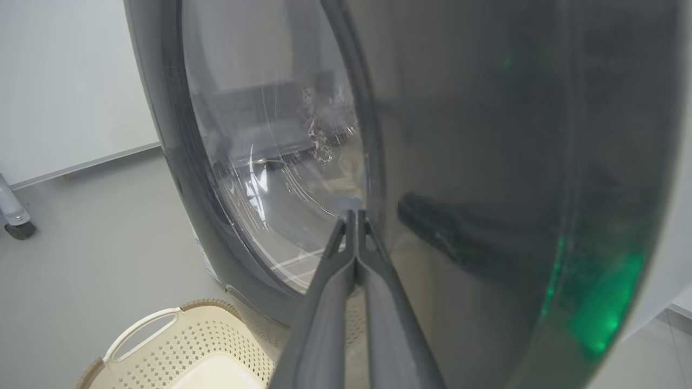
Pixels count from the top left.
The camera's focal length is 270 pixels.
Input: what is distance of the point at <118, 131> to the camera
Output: 0.853 m.
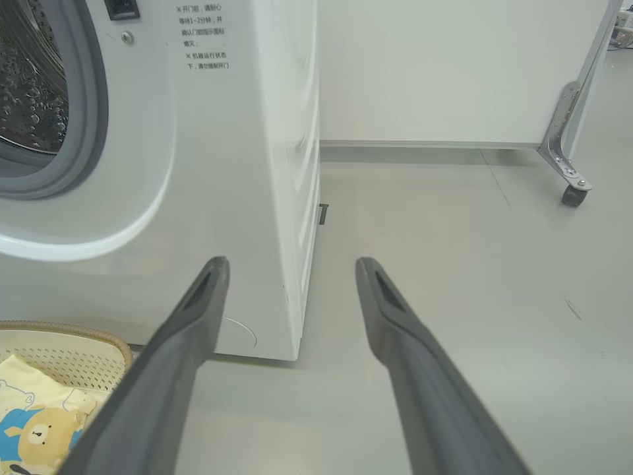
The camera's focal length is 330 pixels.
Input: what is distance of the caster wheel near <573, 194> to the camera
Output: 0.792 m.
